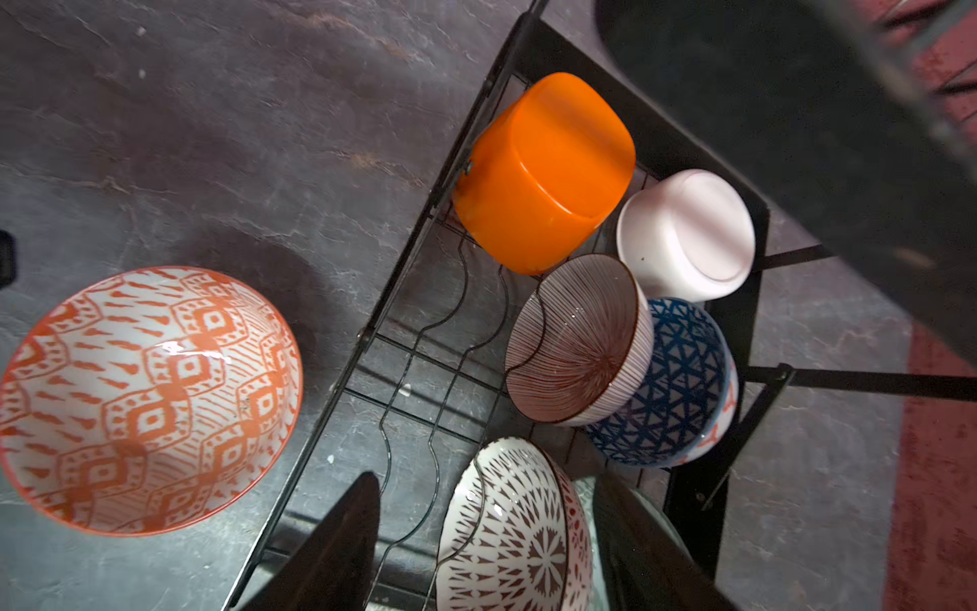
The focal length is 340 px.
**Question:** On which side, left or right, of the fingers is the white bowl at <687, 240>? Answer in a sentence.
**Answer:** Aligning the TCP with the white bowl at <687, 240> requires a shift to the right.

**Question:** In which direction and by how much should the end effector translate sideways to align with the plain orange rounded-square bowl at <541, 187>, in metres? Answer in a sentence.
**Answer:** The TCP must translate sideways to align with the plain orange rounded-square bowl at <541, 187>, by 0.032 m to the right.

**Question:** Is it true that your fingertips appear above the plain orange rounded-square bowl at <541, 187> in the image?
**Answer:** No.

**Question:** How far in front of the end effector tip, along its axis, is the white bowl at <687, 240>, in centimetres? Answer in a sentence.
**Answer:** Only counting the approach direction, the white bowl at <687, 240> is forward of the fingertip plane by 19.4 cm.

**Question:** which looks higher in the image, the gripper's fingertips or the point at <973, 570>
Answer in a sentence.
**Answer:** The gripper's fingertips are higher in the image.

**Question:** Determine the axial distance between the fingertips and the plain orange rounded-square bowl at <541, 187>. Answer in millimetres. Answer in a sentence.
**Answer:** Depth-wise, along the approach, the plain orange rounded-square bowl at <541, 187> lies in front of the fingers by 141 mm.

